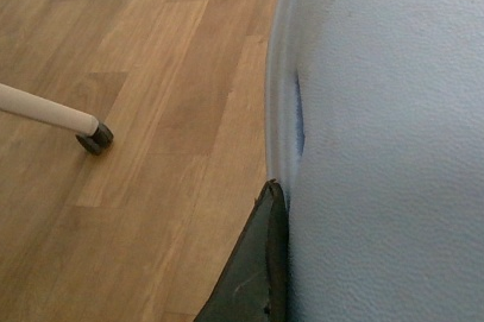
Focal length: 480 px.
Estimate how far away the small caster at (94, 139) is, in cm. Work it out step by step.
Actual size ≈ 5.0 cm
Edges: (84, 148), (108, 128)
Size in the image = √((108 - 84)² + (148 - 128)²) = 31 px
Depth = focal length · actual size / size in the image = 480 · 5.0 / 31 = 77.4 cm
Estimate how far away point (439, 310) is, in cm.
6.0
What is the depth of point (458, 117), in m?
0.07
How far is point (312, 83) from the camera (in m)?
0.08
